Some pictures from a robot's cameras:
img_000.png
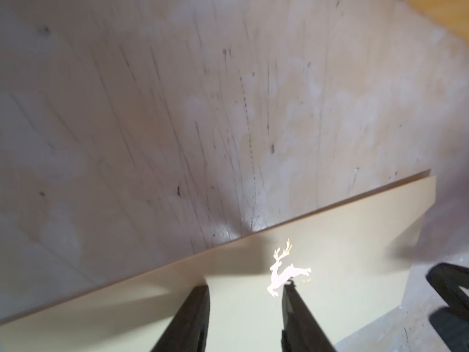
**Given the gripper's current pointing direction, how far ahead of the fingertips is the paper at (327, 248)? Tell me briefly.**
Close to 30 millimetres.

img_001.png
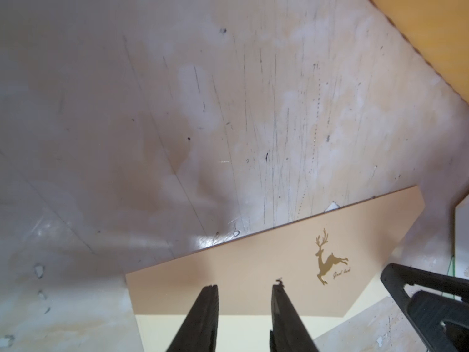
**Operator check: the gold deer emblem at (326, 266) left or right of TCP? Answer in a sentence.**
I'd say right.

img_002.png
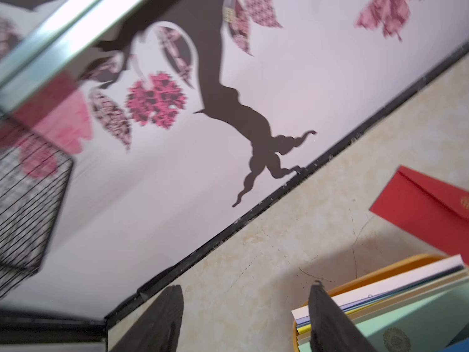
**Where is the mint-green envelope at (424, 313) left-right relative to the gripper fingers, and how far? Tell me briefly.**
Something like 211 millimetres to the right.

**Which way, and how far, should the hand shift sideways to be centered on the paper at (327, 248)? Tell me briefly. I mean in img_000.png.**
Best guess: 51 millimetres to the right.

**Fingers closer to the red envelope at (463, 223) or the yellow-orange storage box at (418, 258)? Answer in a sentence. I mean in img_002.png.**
That's the yellow-orange storage box.

